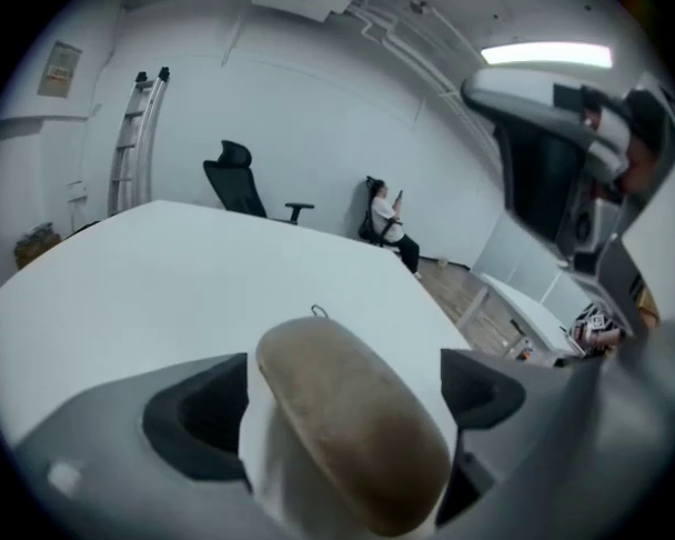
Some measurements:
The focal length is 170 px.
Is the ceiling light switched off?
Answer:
No, the ceiling light is on.
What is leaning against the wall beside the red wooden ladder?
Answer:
The ladder is silver metal, not red wood.
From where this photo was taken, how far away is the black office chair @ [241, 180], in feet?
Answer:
3.3 ft
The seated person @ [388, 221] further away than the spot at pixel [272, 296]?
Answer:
Yes
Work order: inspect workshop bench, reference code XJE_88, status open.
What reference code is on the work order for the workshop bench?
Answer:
The reference code is XJE_88.
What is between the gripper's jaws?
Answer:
A brown, rounded, elongated object that looks like a case is between the jaws.
